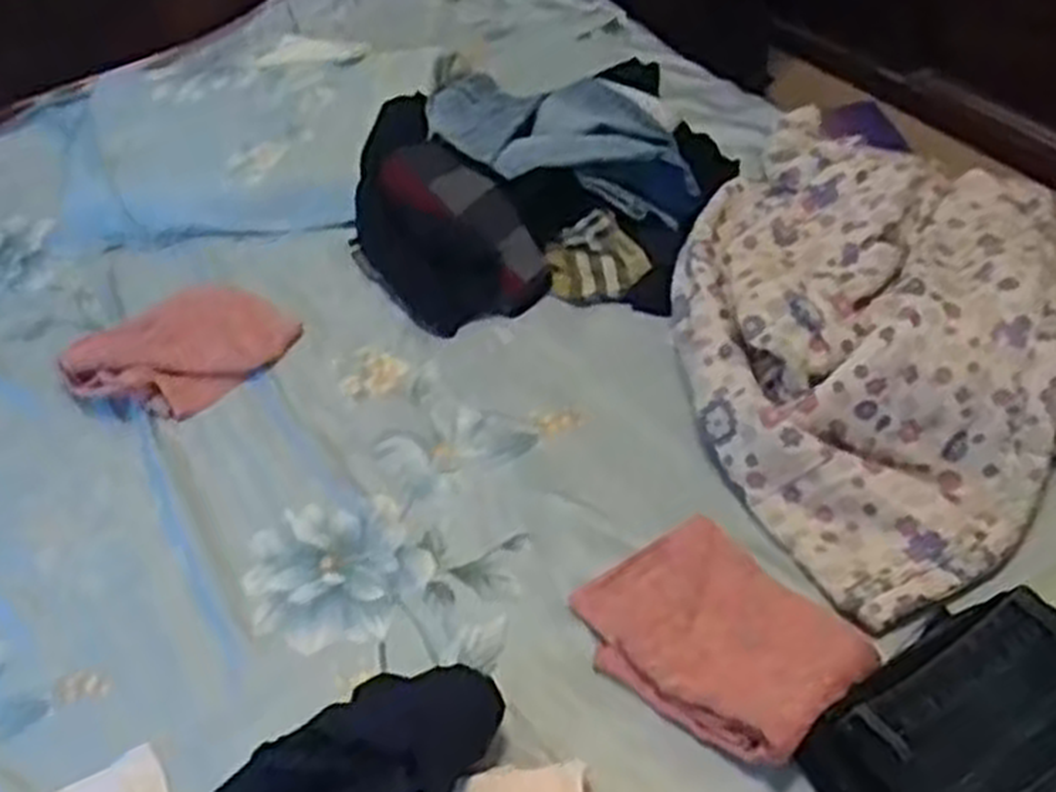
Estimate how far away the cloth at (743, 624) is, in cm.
98.9
